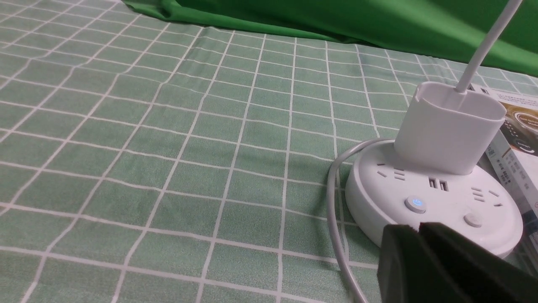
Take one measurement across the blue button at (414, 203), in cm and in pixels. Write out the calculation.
Physical size ~ 1.6 cm
Edge pixels: (405, 199), (425, 209)
Apparent size = sqrt((425 - 405)**2 + (209 - 199)**2) = 22 px
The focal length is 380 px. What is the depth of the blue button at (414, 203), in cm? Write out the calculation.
Depth = focal length * physical size / apparent size = 380 * 1.6 / 22 = 27.6 cm
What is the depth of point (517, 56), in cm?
60.5
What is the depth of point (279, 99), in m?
0.45
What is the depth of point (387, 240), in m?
0.11
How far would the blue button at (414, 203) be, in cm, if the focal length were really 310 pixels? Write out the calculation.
Depth = focal length * physical size / apparent size = 310 * 1.6 / 22 = 22.5 cm
